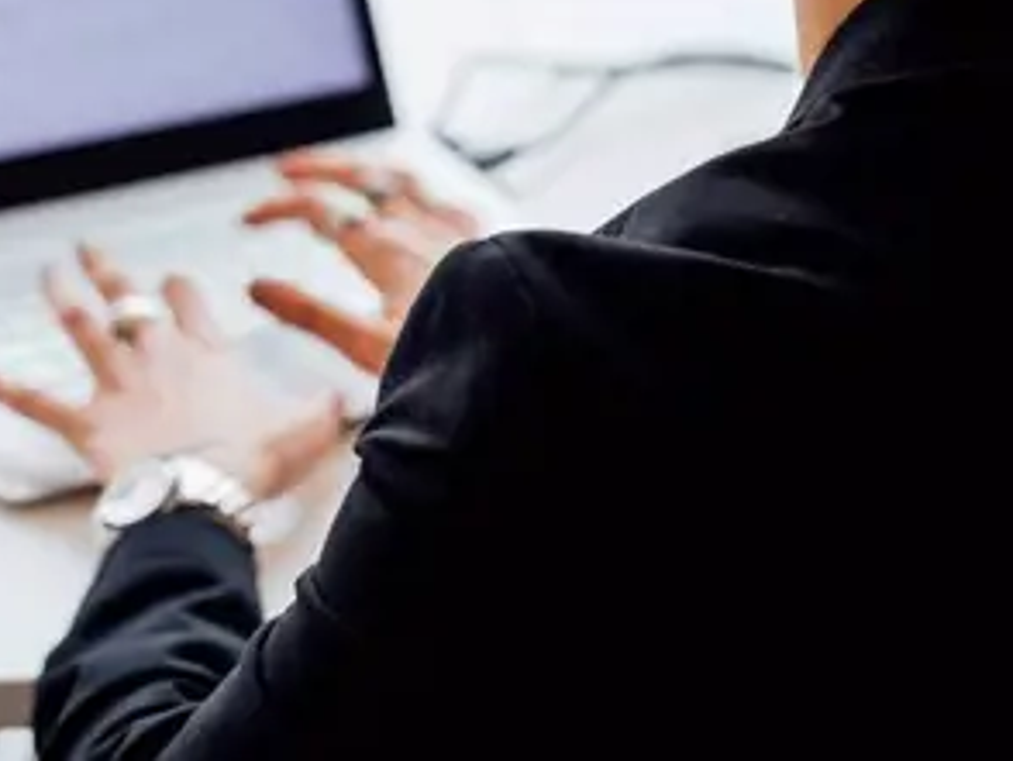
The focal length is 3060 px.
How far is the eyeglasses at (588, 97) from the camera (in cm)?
170.0
